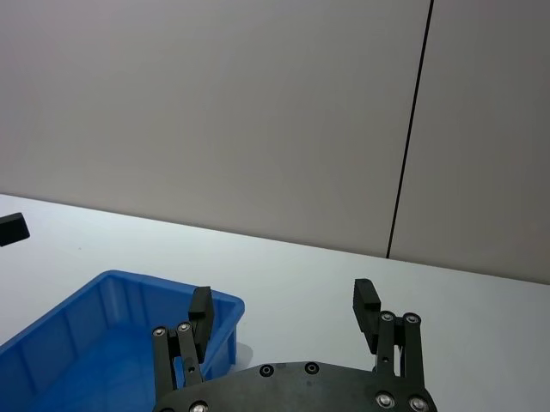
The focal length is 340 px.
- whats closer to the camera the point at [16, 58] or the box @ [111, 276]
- the box @ [111, 276]
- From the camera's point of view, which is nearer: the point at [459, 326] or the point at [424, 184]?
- the point at [459, 326]
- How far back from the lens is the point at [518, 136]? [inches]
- 17.7 in
